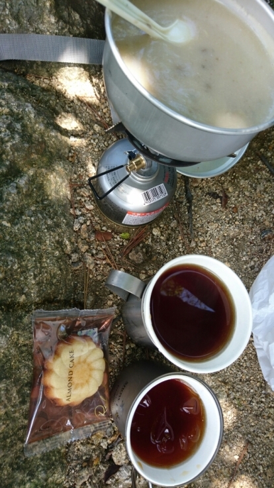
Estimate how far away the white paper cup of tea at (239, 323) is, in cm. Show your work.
Edges: (196, 254), (196, 373)
True size ~ 12.5 cm
Size in pixels = 373 - 254 = 119 px
Focal length ~ 340 px
Distance = focal length * true size / size in pixels = 340 * 12.5 / 119 = 35.7 cm
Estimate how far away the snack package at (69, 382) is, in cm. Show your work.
Edges: (69, 309), (63, 444)
True size ~ 16.2 cm
Size in pixels = sqrt((69 - 63)**2 + (444 - 309)**2) = 135 px
Distance = focal length * true size / size in pixels = 340 * 16.2 / 135 = 40.8 cm
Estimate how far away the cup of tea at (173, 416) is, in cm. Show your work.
Edges: (160, 364), (160, 486)
True size ~ 14.6 cm
Size in pixels = 486 - 364 = 122 px
Distance = focal length * true size / size in pixels = 340 * 14.6 / 122 = 40.7 cm
